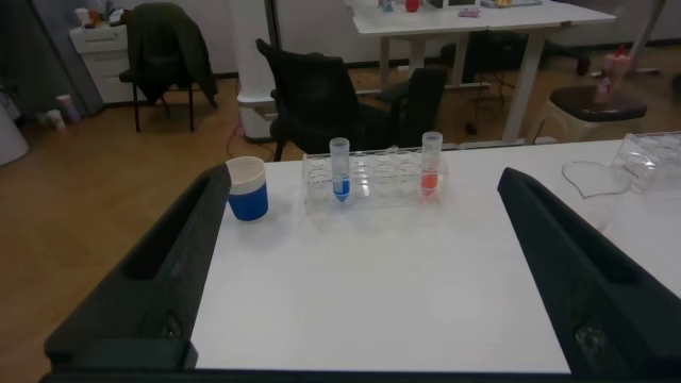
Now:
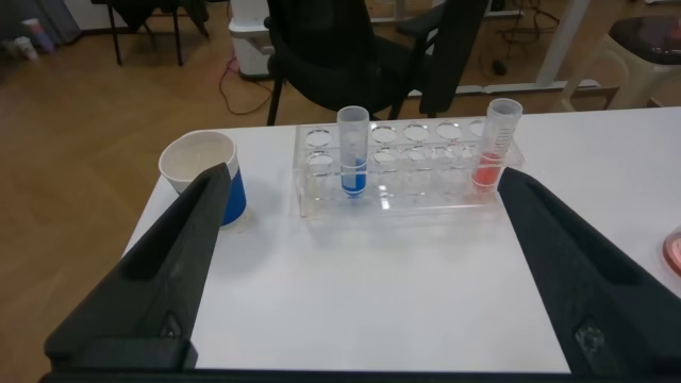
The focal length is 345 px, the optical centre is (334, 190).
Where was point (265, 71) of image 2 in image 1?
[267, 135]
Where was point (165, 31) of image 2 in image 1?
[179, 103]
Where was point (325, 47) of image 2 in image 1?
[320, 111]
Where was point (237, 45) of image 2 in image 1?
[244, 113]
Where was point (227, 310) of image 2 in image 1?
[258, 268]
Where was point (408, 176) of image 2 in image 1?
[378, 186]
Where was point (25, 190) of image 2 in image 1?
[48, 239]
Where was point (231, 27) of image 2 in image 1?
[239, 98]
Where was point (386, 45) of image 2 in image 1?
[369, 109]
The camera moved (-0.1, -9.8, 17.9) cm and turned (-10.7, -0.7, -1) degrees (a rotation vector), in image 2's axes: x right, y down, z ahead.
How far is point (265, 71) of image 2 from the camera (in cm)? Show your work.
In image 1: (267, 135)
Lens distortion: small
With the camera's turn undone = (267, 135) rotated by (10.7, 0.7, 1) degrees = (270, 65)
Disparity in y = 65 - 71 = -6 px, too small to triangulate
Depth by eye: about 197.3 cm
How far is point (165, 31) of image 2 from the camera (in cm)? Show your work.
In image 1: (179, 103)
Lens distortion: small
With the camera's turn undone = (179, 103) rotated by (10.7, 0.7, 1) degrees = (176, 28)
Disparity in x = 176 - 165 = 11 px
Pixels from centre = 176 - 334 = -158 px
Depth = (focal length * move right - pixels from centre * move ahead) / disparity = (345 * (-0.1) - (-158) * 17.9) / 11 = (-34.5 - (-2828.2)) / 11 = 2793.7 / 11 = 254.0 cm
